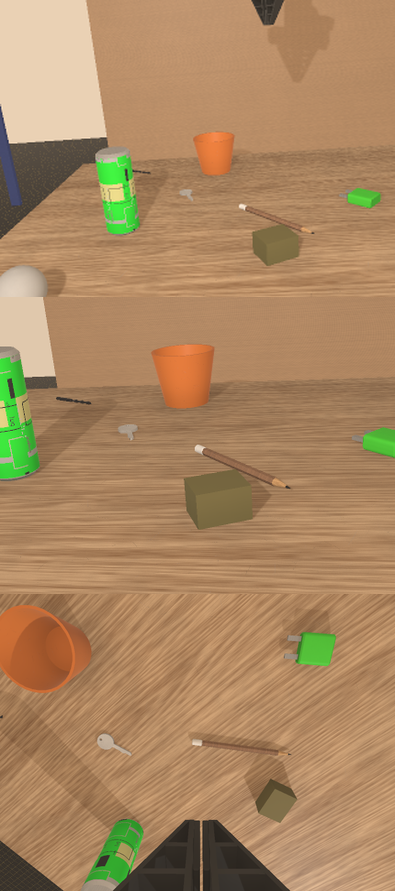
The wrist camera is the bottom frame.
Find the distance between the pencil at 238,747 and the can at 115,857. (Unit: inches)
About 9.2 inches apart.

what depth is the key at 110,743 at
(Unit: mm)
The depth is 416 millimeters.

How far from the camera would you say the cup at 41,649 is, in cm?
I'd estimate 36.3 centimeters.

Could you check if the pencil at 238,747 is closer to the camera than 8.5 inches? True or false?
false

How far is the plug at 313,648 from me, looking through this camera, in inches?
It's 13.5 inches away.

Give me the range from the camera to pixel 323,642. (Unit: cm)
34.1 centimeters, roughly.

